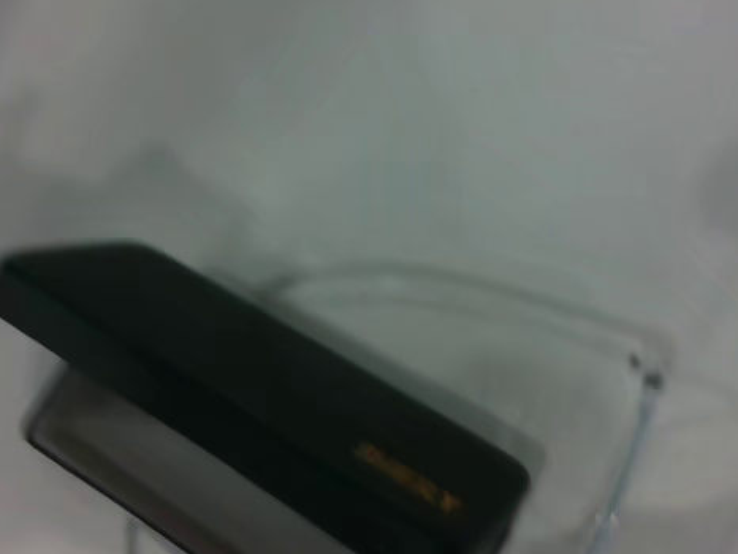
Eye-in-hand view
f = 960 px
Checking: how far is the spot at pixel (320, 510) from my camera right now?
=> Roughly 9.4 in from the viewpoint.
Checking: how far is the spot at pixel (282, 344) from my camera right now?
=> Roughly 11.9 in from the viewpoint.
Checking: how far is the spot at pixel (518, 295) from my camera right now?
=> Roughly 12.4 in from the viewpoint.
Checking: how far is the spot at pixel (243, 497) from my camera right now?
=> Roughly 11.7 in from the viewpoint.
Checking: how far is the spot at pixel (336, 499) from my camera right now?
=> Roughly 9.3 in from the viewpoint.
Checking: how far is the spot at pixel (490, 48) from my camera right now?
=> Roughly 13.7 in from the viewpoint.
